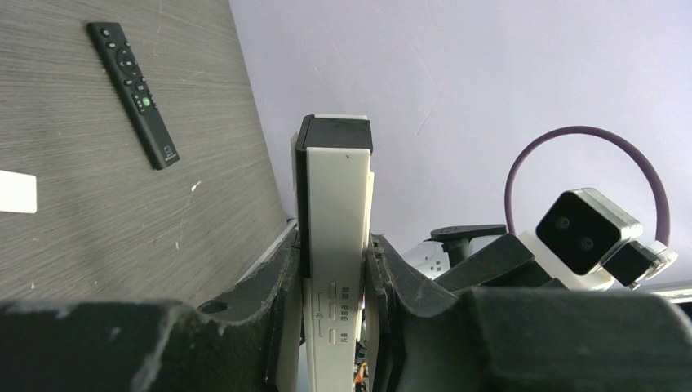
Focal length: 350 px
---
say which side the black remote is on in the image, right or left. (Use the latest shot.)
left

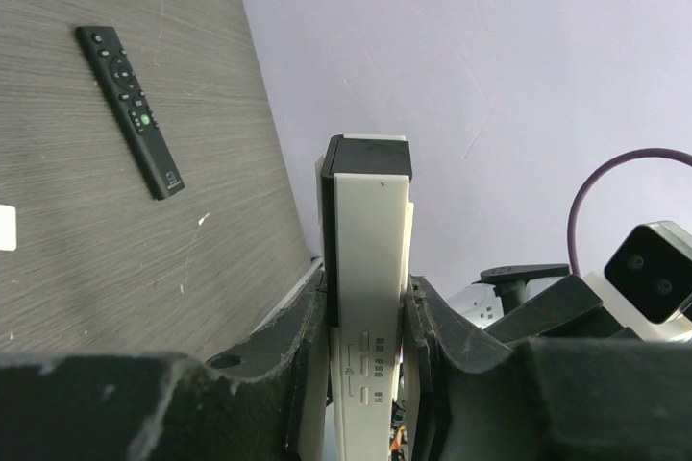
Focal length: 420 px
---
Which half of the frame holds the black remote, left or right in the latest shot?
left

